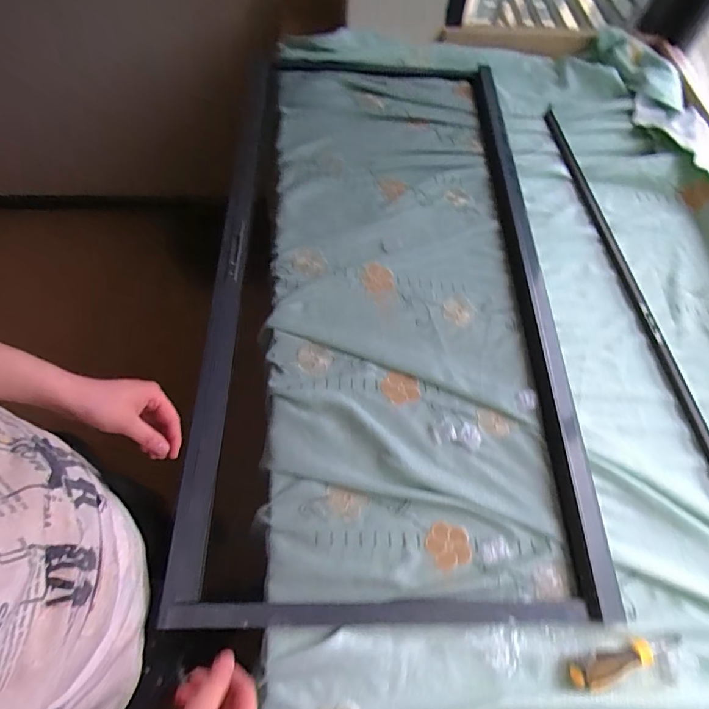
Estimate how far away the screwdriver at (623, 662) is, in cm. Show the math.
Opposite edges: (566, 677), (680, 643)
Actual size across the view: about 14.7 cm
Size in the image = sqrt((680 - 566)^2 + (677 - 643)^2) = 119 px
Focal length: about 440 px
Depth = focal length * actual size / size in the image = 440 * 14.7 / 119 = 54.4 cm
